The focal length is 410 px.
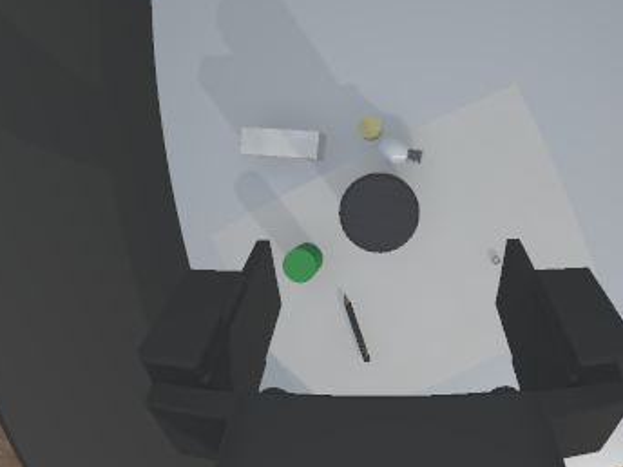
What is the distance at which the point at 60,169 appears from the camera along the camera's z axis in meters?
0.602

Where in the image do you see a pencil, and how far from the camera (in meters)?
(355, 330), 0.486 meters

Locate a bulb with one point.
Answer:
[397, 152]

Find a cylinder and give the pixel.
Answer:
(303, 263)

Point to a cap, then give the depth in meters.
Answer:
(370, 127), 0.438 meters

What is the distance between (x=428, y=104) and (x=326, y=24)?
6.33 inches

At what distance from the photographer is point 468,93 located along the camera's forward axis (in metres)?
0.429

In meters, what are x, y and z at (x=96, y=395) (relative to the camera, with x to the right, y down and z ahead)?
(-0.364, 0.264, 0.577)

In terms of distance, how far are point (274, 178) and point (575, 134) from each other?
1.233ft

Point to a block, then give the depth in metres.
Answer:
(283, 143), 0.432 metres

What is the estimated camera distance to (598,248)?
16.49 inches

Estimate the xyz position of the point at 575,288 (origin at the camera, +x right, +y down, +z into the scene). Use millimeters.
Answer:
(53, 12, 70)

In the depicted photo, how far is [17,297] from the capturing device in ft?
1.552

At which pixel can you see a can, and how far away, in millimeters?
(379, 212), 360 millimeters

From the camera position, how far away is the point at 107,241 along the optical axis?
70.3 centimetres

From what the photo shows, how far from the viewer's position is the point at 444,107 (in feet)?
1.435

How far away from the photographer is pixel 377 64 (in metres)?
0.446

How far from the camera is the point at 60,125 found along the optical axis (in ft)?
1.992
